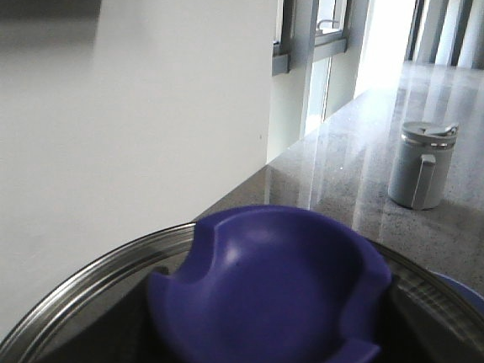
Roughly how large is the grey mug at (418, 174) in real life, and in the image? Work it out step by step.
Physical size ≈ 14.2 cm
Edges: (411, 207), (431, 123)
Apparent size = √((431 − 411)² + (207 − 123)²) = 86 px
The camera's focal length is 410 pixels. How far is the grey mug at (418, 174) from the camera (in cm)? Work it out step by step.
Distance from the camera = focal length × physical size / apparent size = 410 × 14.2 / 86 = 67.7 cm
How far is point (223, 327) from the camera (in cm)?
9.8
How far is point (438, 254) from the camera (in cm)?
56.4
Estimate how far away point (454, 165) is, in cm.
86.3
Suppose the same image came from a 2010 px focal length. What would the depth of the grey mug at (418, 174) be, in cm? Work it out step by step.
Distance from the camera = focal length × physical size / apparent size = 2010 × 14.2 / 86 = 331.9 cm
